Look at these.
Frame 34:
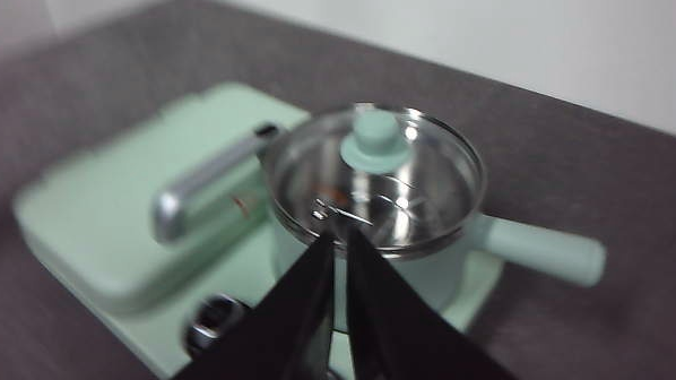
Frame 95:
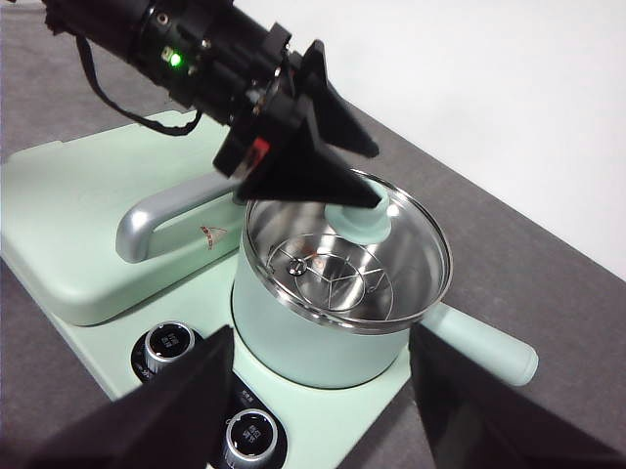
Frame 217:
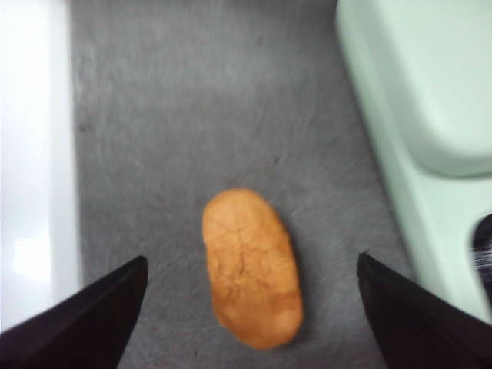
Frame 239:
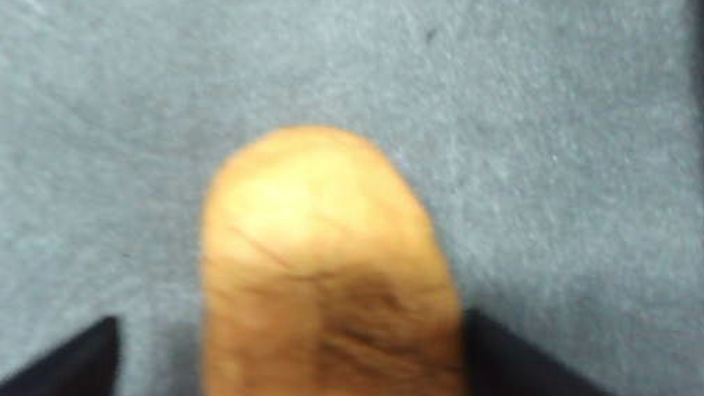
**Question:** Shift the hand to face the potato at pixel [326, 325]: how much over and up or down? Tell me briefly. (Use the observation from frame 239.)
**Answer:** About 0.2 inches to the right and 0.3 inches up.

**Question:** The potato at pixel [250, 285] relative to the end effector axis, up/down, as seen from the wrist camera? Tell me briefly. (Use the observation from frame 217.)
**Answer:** 1.9 inches down in the wrist view.

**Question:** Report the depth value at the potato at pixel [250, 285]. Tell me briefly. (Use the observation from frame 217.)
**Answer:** Looks like 7.5 inches.

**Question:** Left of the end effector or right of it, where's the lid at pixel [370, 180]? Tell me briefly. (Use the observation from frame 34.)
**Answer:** From what I can see, right.

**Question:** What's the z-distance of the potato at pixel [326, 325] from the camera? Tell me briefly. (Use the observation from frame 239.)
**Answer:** I'd estimate 4.4 inches.

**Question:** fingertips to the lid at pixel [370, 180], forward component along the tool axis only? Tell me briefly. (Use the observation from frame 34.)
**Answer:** Approximately 8.2 inches.

